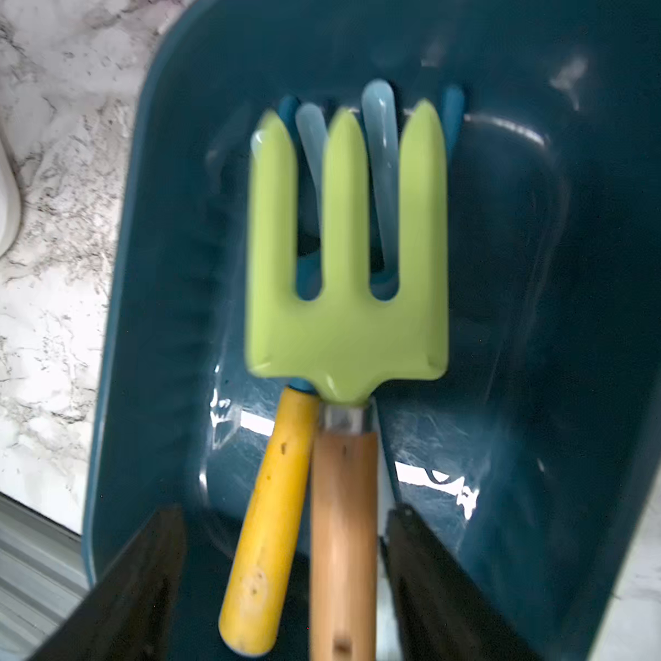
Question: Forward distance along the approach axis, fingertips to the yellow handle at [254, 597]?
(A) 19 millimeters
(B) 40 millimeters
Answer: A

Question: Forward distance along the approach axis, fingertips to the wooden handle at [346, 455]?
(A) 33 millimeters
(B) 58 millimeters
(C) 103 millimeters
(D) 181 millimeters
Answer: A

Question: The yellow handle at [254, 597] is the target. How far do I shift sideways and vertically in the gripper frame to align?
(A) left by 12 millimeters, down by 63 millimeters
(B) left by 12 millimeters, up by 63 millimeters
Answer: A

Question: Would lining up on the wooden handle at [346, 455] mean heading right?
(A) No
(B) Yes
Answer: B

